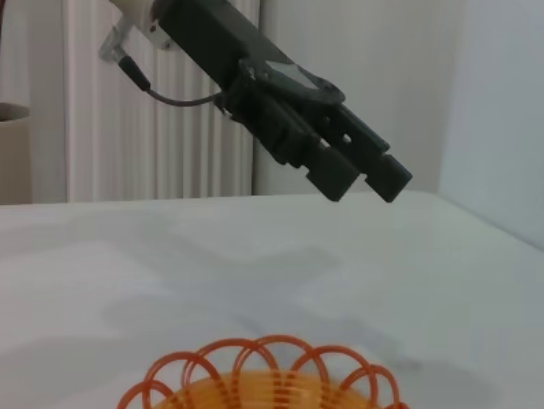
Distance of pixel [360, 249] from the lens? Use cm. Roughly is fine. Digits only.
68

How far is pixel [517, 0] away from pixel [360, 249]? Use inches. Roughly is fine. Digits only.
11

